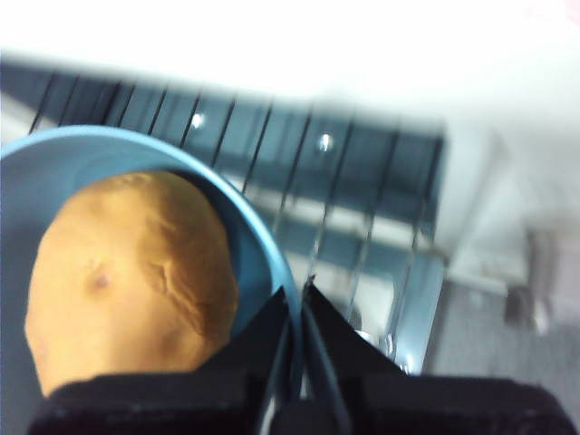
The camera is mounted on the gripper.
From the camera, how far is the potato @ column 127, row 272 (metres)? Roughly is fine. 0.11m
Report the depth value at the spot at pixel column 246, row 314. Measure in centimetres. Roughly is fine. 14cm
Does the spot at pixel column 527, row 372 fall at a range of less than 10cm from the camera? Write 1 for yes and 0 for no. 0
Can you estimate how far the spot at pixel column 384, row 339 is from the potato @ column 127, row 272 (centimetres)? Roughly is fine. 18cm
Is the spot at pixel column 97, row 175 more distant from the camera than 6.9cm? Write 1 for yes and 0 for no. 1
